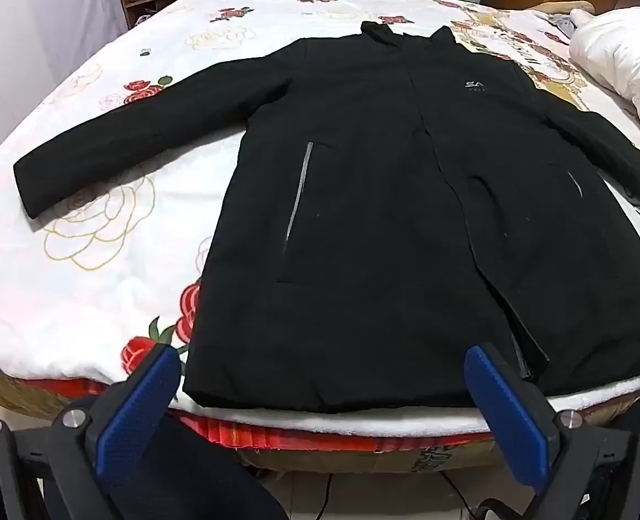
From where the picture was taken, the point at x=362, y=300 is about 28 centimeters away.
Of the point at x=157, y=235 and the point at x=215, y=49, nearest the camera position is the point at x=157, y=235.
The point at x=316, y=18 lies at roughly 80 centimeters from the camera.
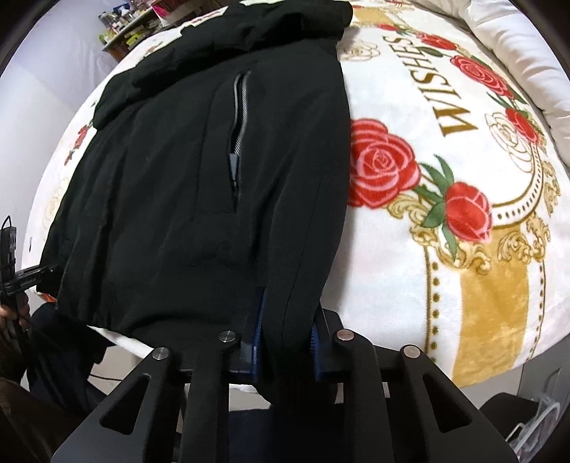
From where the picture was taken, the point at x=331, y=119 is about 13 centimeters away.
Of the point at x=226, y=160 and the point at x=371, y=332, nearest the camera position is the point at x=371, y=332.
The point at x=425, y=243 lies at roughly 13 centimeters from the camera.
